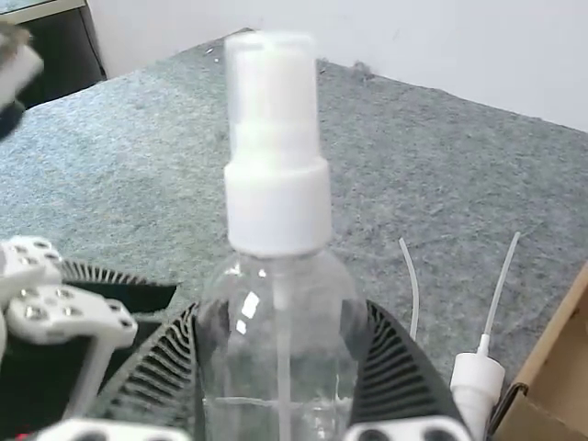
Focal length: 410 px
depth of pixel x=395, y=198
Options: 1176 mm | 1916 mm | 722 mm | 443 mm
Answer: 443 mm
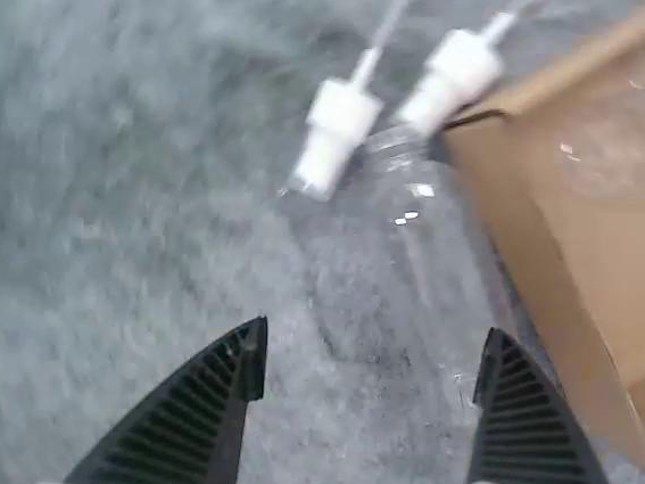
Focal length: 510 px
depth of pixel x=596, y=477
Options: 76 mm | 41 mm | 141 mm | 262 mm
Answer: 76 mm
